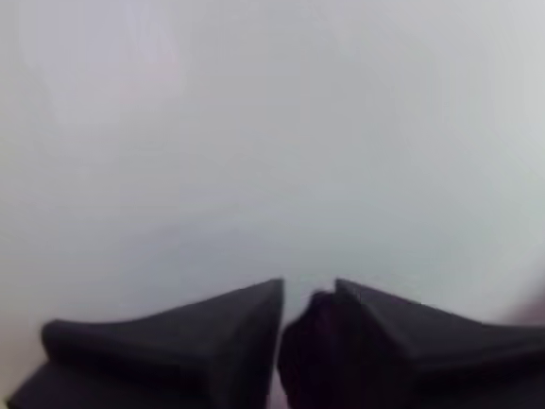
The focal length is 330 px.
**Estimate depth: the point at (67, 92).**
~17.6 cm

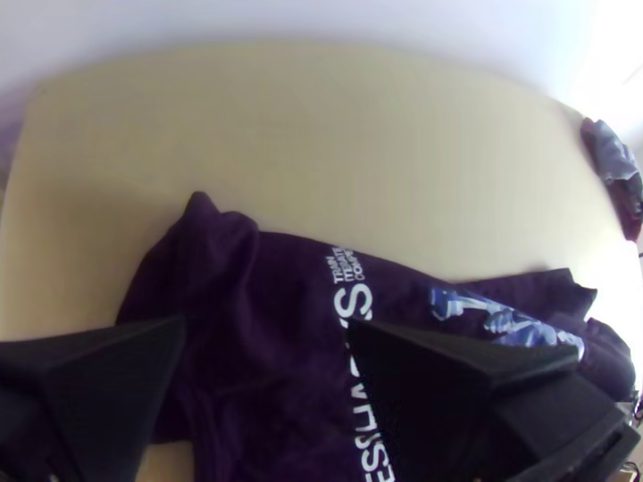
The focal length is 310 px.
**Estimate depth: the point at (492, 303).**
~24.1 cm

